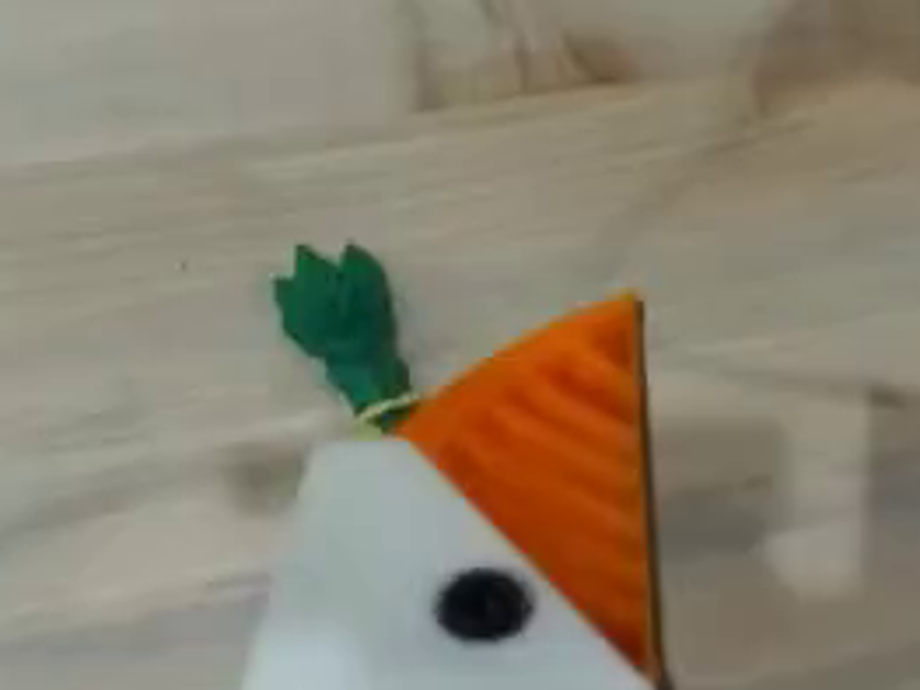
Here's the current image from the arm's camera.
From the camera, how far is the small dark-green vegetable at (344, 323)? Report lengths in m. ~0.389 metres
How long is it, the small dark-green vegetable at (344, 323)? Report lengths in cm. ~5.1 centimetres
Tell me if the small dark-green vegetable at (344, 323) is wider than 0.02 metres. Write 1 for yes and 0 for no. 1
